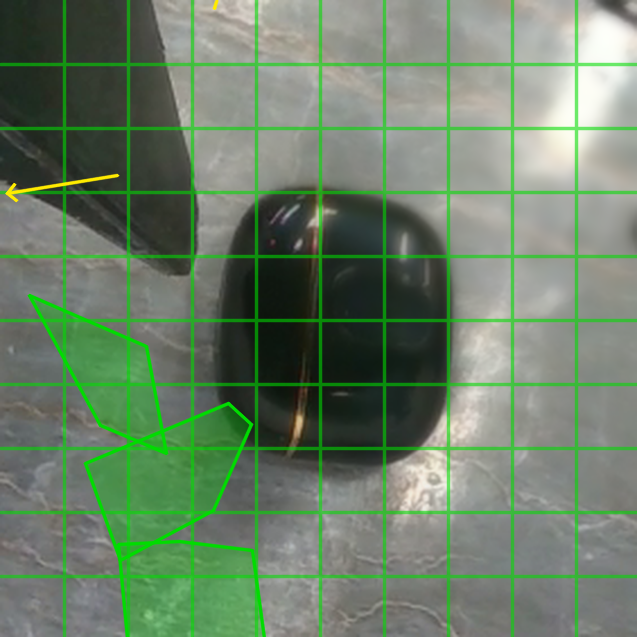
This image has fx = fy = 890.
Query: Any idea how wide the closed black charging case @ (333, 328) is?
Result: The estimated width of the closed black charging case @ (333, 328) is 4.3 cm.
